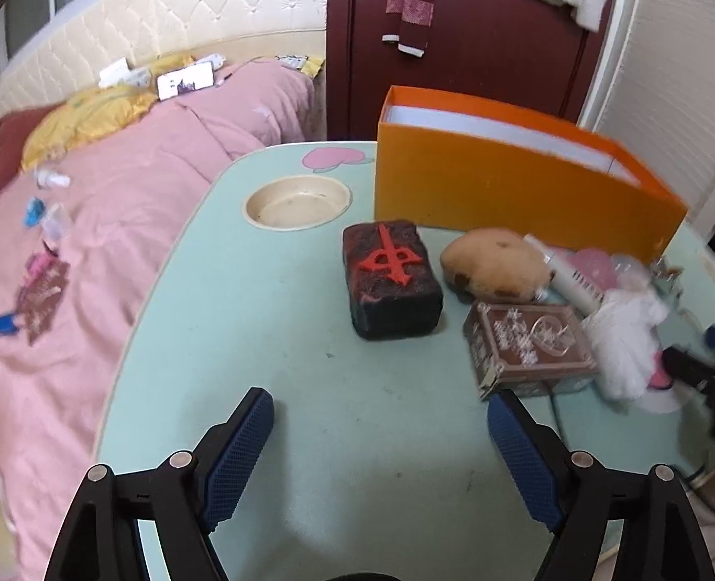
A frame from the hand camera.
Operator: how far away is the spot at [644, 260] from the camera in this shot
Robot: 7.2 in
Operator: Check if the spot at [113, 392] is closer to camera than the spot at [177, 155]. Reply YES or NO.
Robot: YES
Operator: Tell me if the spot at [493, 388] is beyond 2.4 in from the camera. Reply YES or NO.
Robot: YES
Operator: Find the distance between the spot at [177, 360] and the spot at [493, 388].
Robot: 5.6 in
Operator: Could you estimate how far the spot at [177, 360] is from the camera?
Robot: 5.3 in
Operator: Compute the depth of the spot at [491, 551] in camera coordinates.
Robot: 3.1 in
Operator: Depth of the spot at [131, 305] from the viewer?
Robot: 9.0 in
Operator: Compute the norm of the vector from the spot at [177, 155] to the spot at [131, 305].
Robot: 10.2 in
